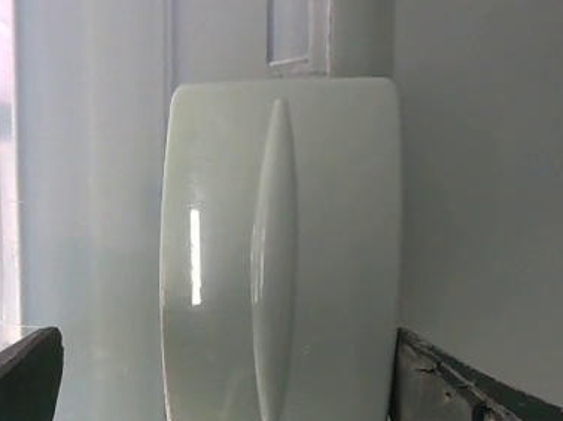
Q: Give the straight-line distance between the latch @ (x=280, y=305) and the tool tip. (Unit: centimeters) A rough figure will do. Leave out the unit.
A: 3
